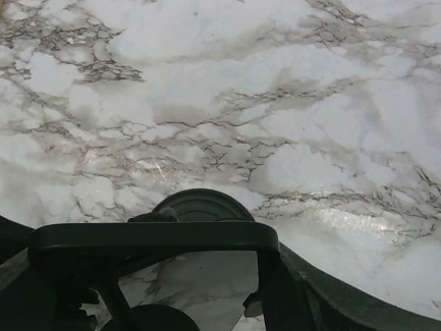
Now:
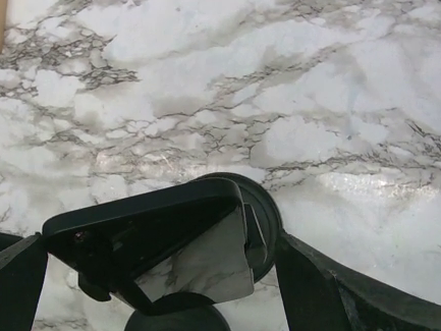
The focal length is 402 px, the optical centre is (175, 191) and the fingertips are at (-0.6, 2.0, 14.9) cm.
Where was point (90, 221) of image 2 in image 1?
[97, 242]
